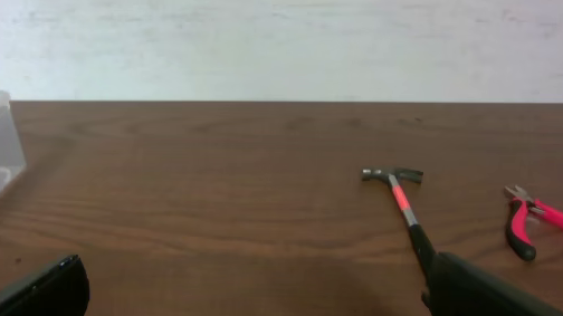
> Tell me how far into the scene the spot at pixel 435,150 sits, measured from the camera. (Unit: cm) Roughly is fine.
The camera is 49 cm from the spot at pixel 435,150.
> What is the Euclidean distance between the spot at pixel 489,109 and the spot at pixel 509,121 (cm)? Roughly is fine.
Around 4 cm.
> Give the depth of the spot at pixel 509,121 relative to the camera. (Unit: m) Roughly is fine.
Close to 0.56 m.
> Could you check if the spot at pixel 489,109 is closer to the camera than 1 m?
yes
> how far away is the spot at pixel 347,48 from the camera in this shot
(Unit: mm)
About 556 mm from the camera.
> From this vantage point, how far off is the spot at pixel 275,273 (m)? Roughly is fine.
I'd say 0.31 m.
